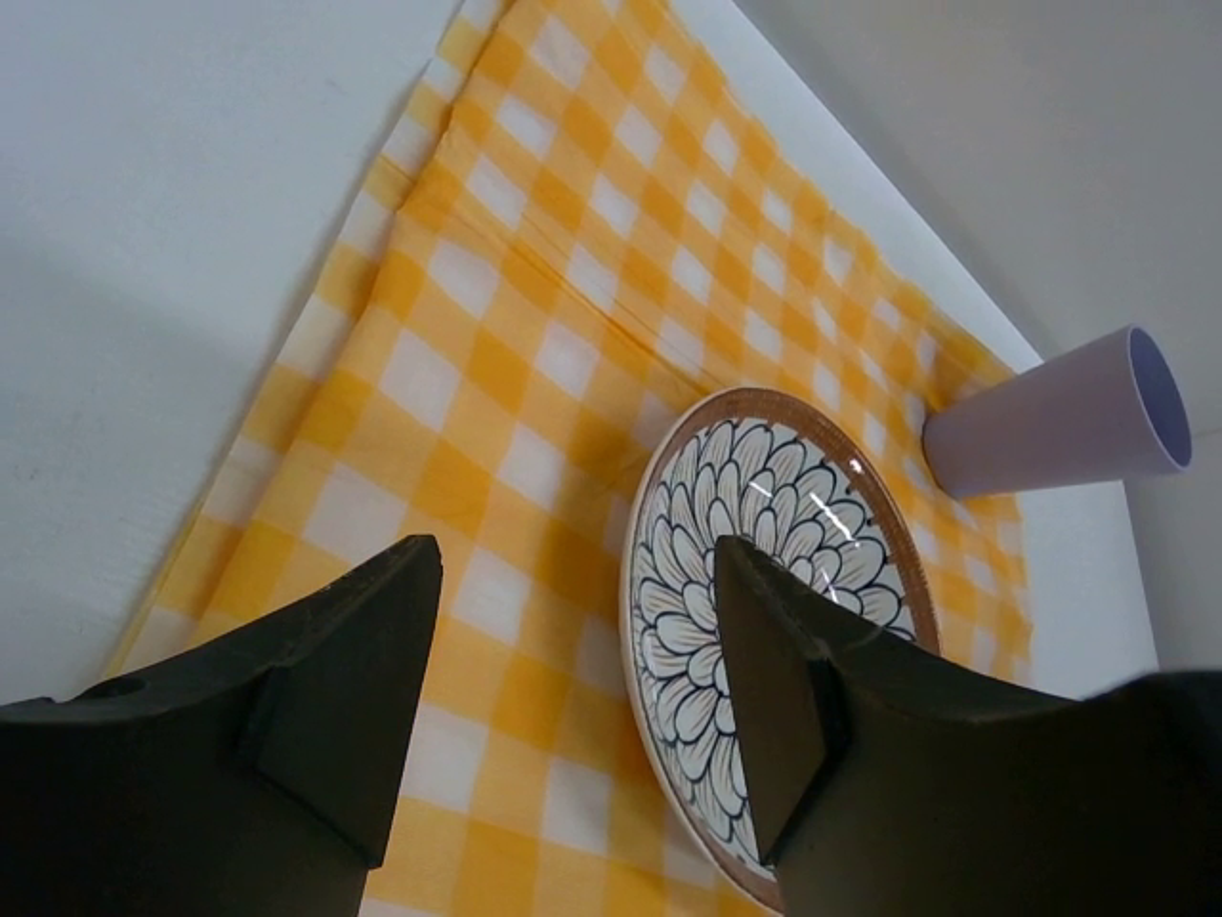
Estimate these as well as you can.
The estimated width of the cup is 2.8 inches.
